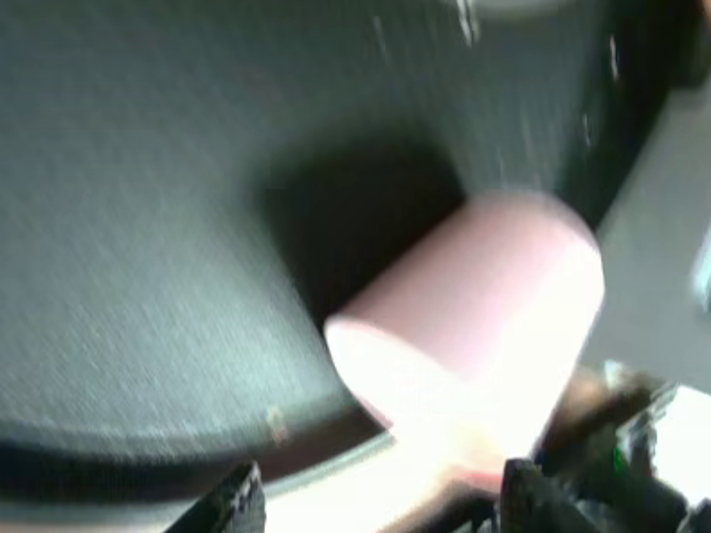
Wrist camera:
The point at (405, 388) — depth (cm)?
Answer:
about 20.8 cm
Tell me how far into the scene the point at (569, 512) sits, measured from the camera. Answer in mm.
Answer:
about 71 mm
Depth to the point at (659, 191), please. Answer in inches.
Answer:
about 11.7 in
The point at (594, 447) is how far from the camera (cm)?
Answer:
about 43.4 cm
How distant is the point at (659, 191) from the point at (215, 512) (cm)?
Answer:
about 29.4 cm
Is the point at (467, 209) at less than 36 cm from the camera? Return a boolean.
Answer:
true
